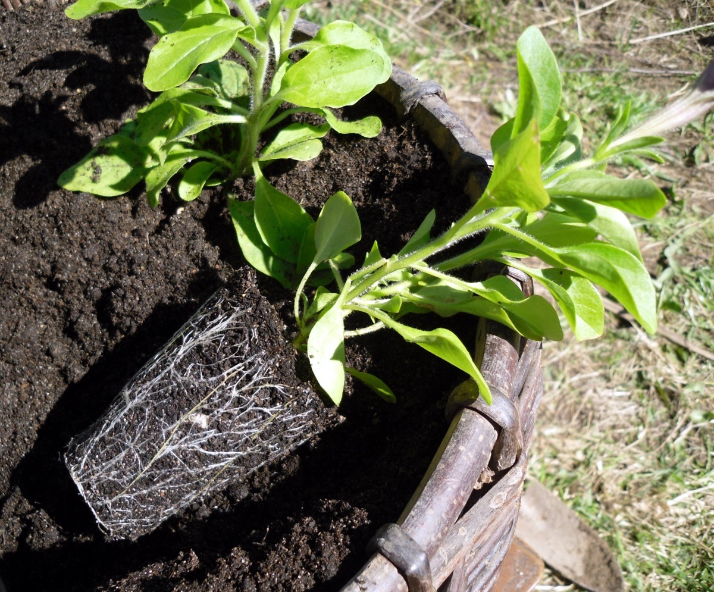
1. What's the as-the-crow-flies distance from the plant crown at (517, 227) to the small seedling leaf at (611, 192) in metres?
0.059 m
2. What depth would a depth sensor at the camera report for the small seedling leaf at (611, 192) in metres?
0.292 m
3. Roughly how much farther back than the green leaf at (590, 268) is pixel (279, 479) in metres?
0.078 m
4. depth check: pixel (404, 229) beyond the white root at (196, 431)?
Yes
